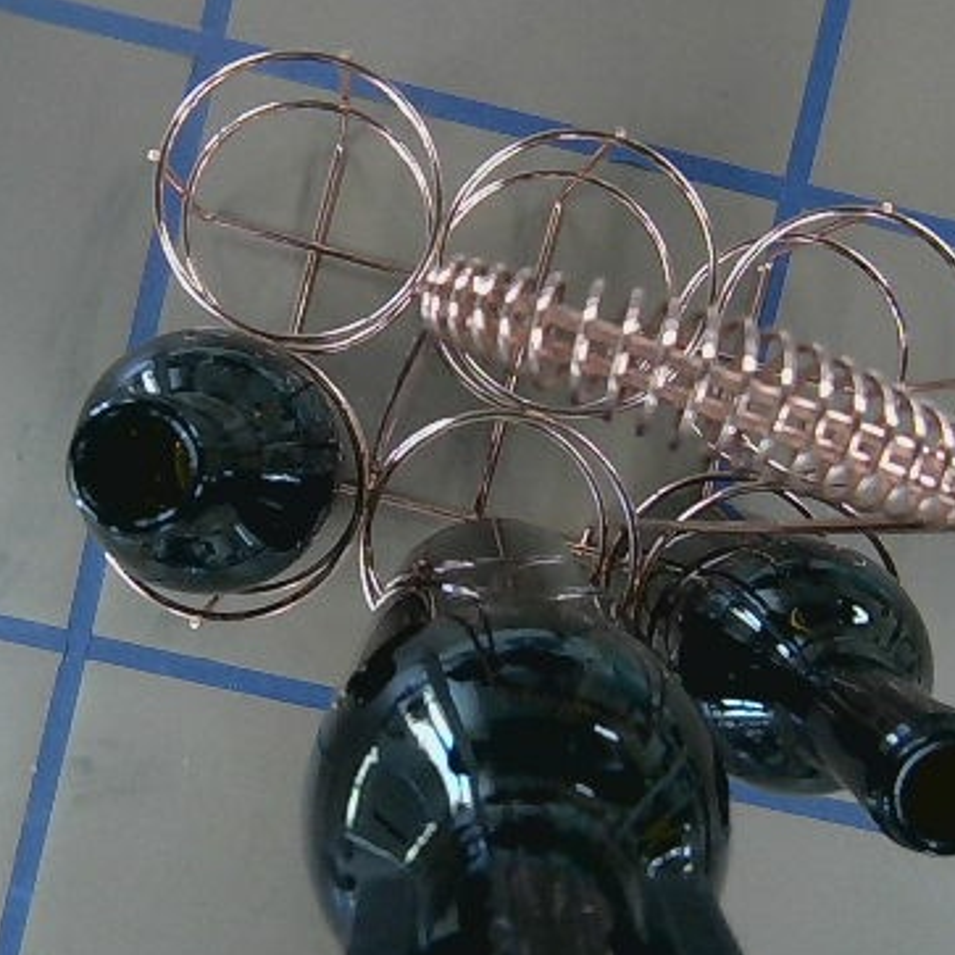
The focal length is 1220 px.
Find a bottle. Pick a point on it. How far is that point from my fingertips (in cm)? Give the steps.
Where the fingertips would meet: pixel (532, 952), depth ≈ 16.0 cm
Bottle: pixel (203, 461), depth ≈ 22.8 cm
Ahead = object depth - fingertip depth = 22.8 - 16.0 = 6.8 cm
Right of the fingertips ≈ -5.7 cm
Down from the fingertips ≈ -6.6 cm
Total distance = √(ahead² + right² + down²) = √(6.8² + (-5.7)² + (-6.6)²) = 11.1 cm
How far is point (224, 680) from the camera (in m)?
0.485
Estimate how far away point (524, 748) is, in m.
0.182
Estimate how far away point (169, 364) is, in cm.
31.1
